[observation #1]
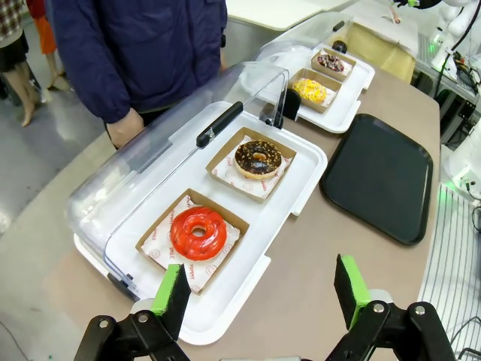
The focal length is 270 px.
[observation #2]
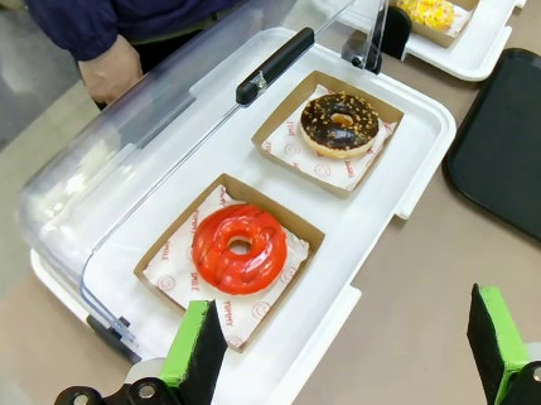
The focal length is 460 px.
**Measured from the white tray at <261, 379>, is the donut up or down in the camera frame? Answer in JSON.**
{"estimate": "up"}

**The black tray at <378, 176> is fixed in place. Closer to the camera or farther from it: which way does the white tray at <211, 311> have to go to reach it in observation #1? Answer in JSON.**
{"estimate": "farther"}

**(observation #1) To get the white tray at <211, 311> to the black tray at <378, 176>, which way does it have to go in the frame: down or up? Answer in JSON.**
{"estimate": "up"}

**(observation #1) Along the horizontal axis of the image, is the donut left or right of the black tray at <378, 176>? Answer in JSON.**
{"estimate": "left"}

